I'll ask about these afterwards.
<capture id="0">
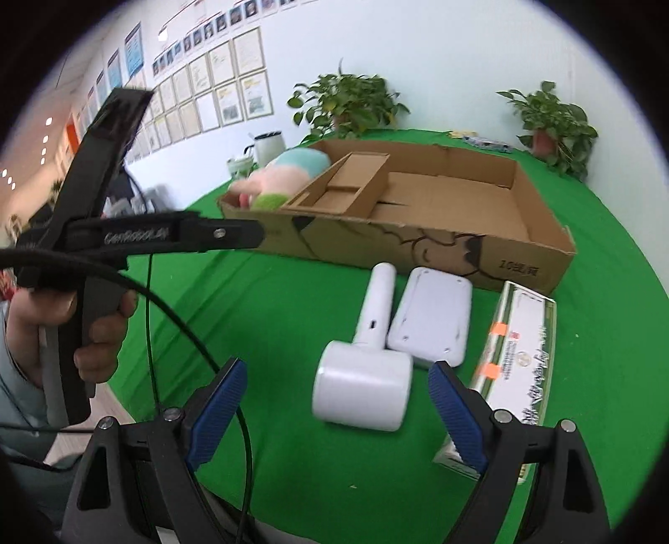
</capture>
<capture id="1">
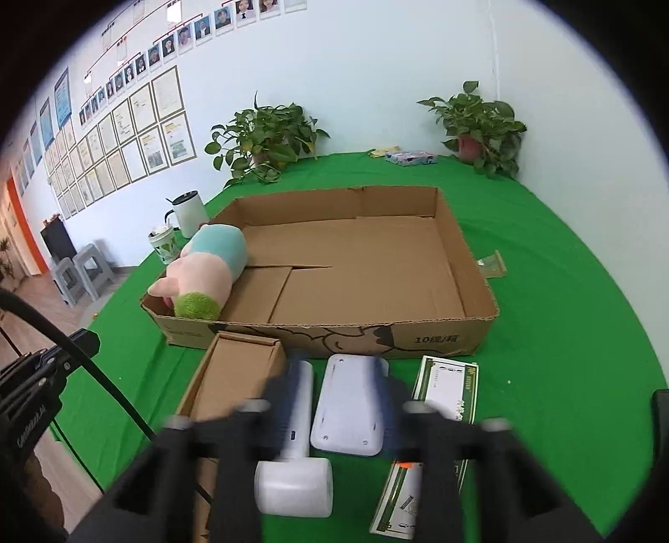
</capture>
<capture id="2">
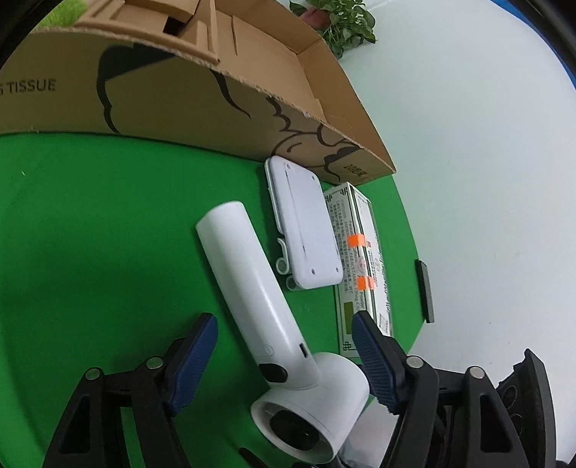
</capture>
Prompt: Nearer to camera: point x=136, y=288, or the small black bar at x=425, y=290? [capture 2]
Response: point x=136, y=288

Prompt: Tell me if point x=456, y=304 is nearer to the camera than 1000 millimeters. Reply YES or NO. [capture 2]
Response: YES

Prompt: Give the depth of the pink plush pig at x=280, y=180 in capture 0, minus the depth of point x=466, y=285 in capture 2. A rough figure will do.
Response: -289 millimeters

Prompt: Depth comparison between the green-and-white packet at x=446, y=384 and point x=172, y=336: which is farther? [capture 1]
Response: point x=172, y=336

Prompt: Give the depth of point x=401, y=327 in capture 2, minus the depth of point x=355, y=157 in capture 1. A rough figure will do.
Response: -579 millimeters

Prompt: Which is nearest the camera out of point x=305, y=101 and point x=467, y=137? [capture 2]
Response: point x=305, y=101

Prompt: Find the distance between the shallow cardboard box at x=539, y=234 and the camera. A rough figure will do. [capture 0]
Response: around 253 millimeters

